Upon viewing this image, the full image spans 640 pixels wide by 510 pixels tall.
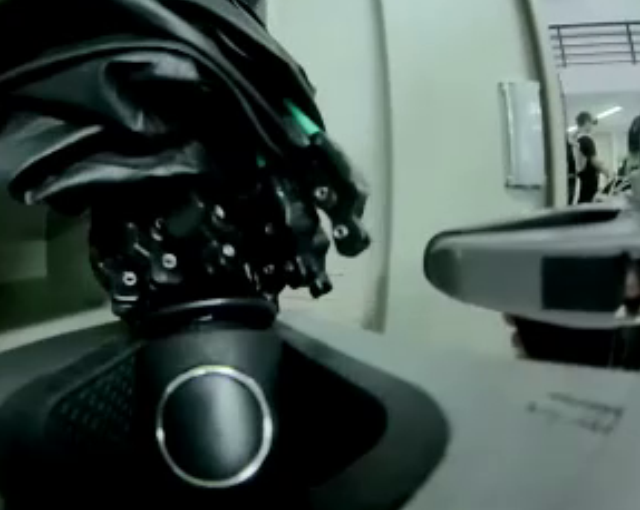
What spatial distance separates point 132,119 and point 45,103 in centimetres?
2.1

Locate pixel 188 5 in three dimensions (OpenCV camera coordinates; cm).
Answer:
(-3.0, -6.2, 6.4)

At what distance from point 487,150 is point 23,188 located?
312 millimetres

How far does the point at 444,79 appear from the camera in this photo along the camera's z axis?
263 mm

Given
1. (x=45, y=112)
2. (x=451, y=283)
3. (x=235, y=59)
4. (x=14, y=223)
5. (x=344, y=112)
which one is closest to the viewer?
(x=45, y=112)

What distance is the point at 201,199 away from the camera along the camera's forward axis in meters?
0.08

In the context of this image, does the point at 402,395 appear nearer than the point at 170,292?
Yes

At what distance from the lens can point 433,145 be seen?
0.27 m

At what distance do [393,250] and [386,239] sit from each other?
0.40 inches

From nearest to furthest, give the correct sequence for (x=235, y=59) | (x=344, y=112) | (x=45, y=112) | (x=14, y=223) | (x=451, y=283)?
(x=45, y=112), (x=235, y=59), (x=451, y=283), (x=344, y=112), (x=14, y=223)

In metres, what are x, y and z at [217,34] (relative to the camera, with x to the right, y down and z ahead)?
(-0.023, -0.056, 0.071)

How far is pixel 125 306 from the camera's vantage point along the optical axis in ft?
0.29

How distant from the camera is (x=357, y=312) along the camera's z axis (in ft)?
0.97

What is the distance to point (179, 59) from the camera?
0.203 ft

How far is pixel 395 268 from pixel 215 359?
8.72 inches

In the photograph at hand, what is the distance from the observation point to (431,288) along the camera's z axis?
11.63 inches

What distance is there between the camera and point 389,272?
29.0 centimetres

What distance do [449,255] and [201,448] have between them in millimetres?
112

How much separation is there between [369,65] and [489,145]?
120 mm

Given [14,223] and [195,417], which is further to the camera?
[14,223]

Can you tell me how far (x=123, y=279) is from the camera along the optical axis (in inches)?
3.37

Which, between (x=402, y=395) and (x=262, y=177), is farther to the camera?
(x=262, y=177)

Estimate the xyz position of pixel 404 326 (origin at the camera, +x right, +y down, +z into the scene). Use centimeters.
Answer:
(6.9, 5.8, 29.9)
